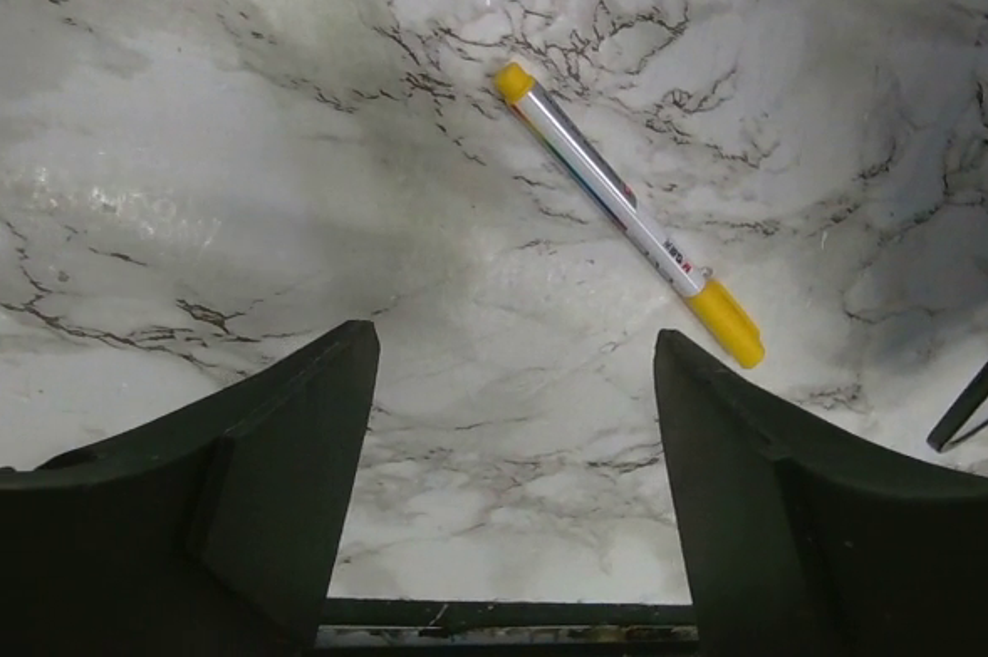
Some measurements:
Distance of the marker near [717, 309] from the gripper fingertips, in cm? Return JSON. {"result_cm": 11.1}
